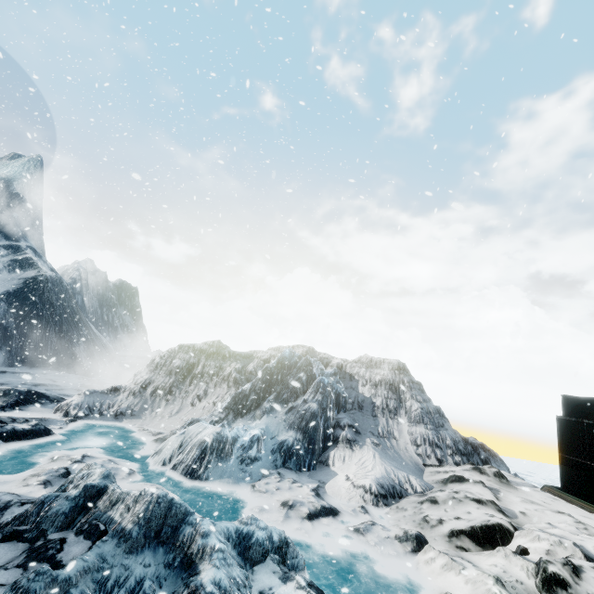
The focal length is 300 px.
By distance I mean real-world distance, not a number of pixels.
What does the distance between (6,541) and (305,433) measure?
33.0 feet

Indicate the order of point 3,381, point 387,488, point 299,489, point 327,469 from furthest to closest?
point 3,381 → point 327,469 → point 387,488 → point 299,489

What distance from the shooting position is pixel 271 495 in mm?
9250

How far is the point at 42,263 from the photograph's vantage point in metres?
40.1

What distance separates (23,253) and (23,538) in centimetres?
4622

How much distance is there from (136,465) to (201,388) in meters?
8.06

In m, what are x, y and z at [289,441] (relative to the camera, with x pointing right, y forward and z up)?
(-0.34, 12.62, -6.13)

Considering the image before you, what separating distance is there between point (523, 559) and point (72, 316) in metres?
43.6

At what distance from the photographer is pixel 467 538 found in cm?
755

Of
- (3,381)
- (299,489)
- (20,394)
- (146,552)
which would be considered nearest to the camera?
(146,552)

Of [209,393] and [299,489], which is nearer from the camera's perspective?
[299,489]

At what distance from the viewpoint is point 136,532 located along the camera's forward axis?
5.09 metres

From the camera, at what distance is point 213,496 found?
30.1 ft

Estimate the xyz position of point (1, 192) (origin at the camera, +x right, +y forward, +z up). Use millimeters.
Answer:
(-45225, 45438, 15974)

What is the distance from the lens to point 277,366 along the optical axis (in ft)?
58.0

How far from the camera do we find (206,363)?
19828 mm

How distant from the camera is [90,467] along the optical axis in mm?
6738

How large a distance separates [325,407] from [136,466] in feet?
27.1

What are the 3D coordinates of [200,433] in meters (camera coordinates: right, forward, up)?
(-3.64, 11.25, -5.19)

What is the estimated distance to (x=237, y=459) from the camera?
10938 millimetres

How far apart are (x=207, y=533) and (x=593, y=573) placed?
7.65 m

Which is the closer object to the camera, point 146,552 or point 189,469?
point 146,552

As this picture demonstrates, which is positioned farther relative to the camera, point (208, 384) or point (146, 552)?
point (208, 384)
